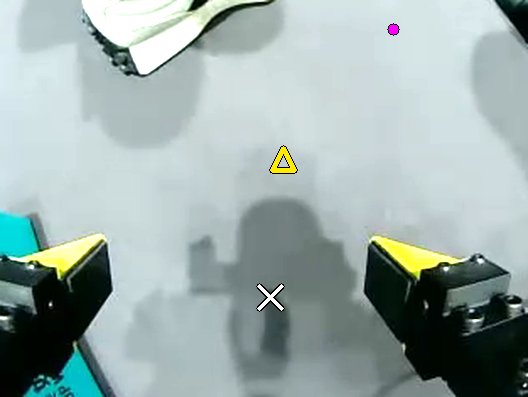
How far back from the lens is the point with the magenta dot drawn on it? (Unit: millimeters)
341 mm.

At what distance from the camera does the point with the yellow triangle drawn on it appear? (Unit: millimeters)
316 mm.

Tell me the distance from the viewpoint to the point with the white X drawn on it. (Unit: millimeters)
299 mm.

